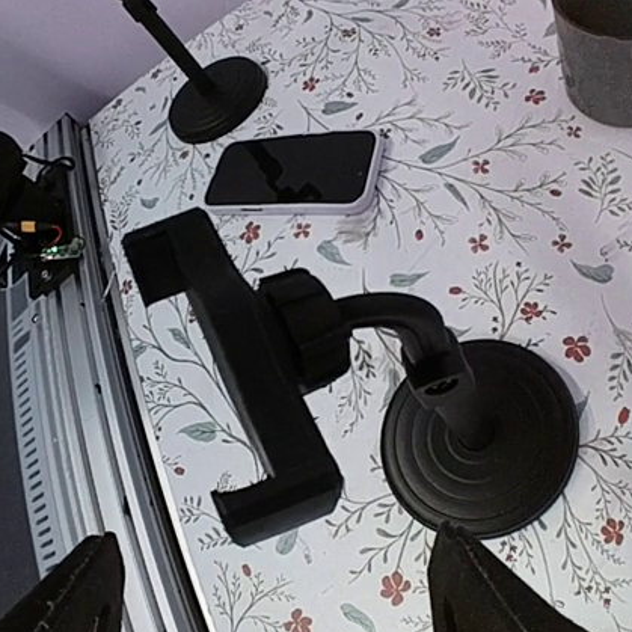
Operator: Is the gripper going to be short of the phone even after moving 0.2 metres in the direction it points? Answer yes or no.
Robot: yes
Operator: Sideways adjustment for the phone? No need to be exact.
Robot: 0.03 metres right
